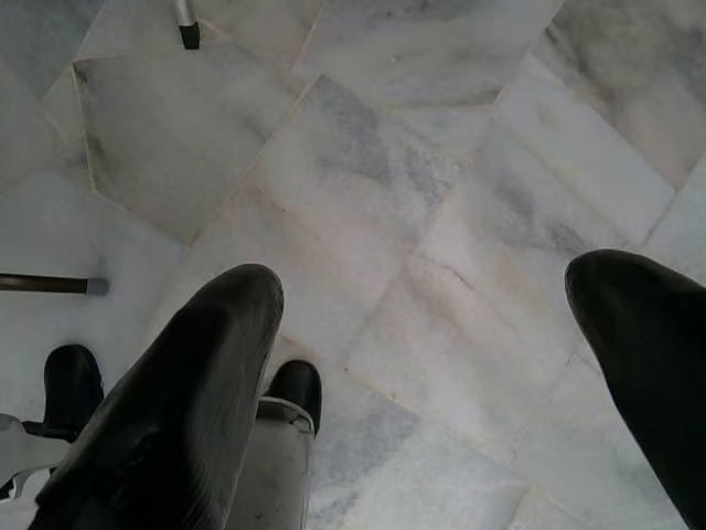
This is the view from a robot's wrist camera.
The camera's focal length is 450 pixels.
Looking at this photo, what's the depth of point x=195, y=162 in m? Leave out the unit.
0.65

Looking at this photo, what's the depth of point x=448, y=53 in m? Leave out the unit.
0.69

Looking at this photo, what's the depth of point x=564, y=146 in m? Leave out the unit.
0.68

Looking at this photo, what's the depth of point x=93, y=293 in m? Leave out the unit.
0.61

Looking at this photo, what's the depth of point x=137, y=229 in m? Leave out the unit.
0.64

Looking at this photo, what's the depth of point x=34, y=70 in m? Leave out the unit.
0.66

